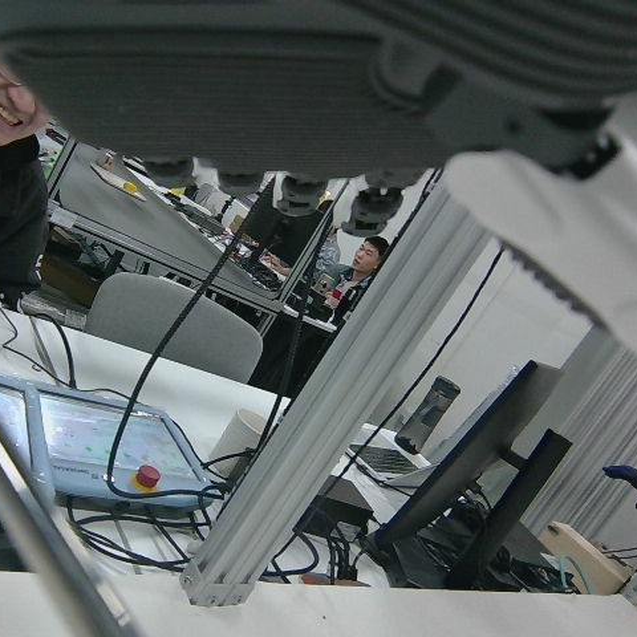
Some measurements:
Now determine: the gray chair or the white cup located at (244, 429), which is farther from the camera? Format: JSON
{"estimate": "gray chair"}
